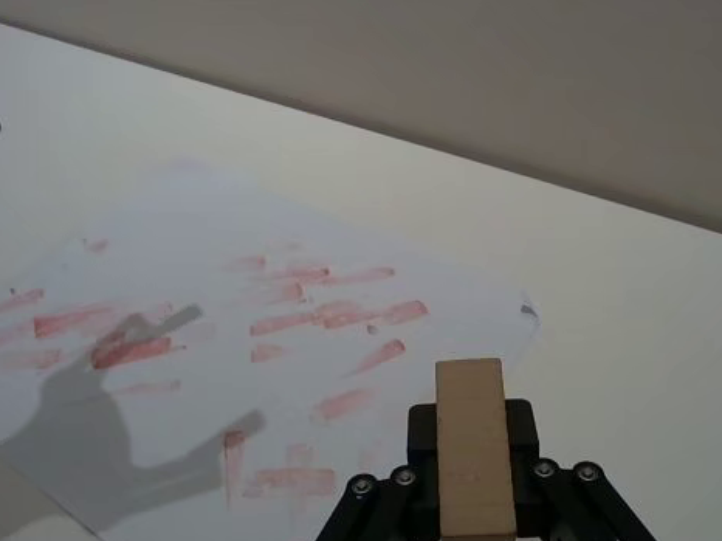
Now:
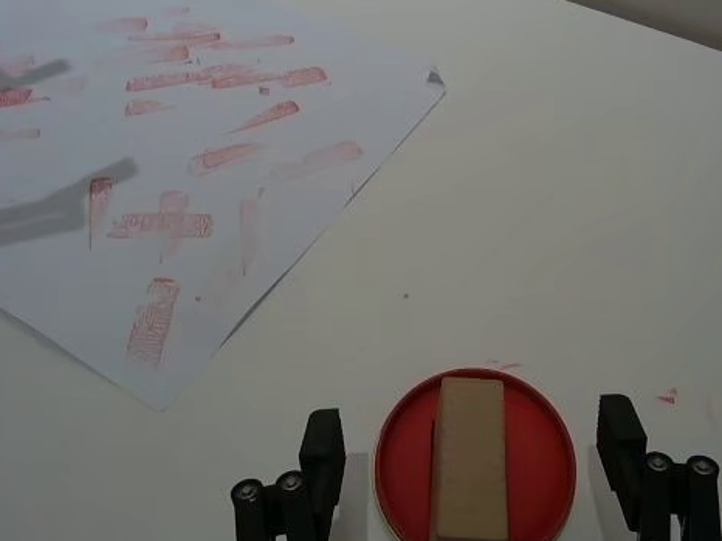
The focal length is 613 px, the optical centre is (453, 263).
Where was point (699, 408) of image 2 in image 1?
out of view
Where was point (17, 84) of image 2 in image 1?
[159, 333]
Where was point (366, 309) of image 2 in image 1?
out of view
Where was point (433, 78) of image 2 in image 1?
[526, 309]
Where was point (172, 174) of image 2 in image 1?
[296, 425]
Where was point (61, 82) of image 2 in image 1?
[194, 329]
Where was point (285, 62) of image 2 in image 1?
[389, 297]
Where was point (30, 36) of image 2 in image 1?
[167, 281]
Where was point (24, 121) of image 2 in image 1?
[165, 372]
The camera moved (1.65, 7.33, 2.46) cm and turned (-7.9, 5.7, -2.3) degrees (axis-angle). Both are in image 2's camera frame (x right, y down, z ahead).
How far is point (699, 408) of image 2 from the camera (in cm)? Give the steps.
In image 1: out of view, so can't triangulate
Estimated depth ≈ 21.7 cm
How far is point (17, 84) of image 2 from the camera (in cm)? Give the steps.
In image 1: (159, 333)
Lens distortion: small
With the camera's turn undone = (159, 333) rotated by (7.9, -5.7, 2.3) degrees = (81, 236)
Shift in y = 236 - 84 = 152 px
Pixels from centre = 236 - 263 = -27 px
Depth = (focal length · move down - pixels from centre · move ahead) / shift = (613 · 7.33 - (-27) · 2.46) / 152 = (4493.29 - (-66.42)) / 152 = 4559.71 / 152 = 30.0 cm
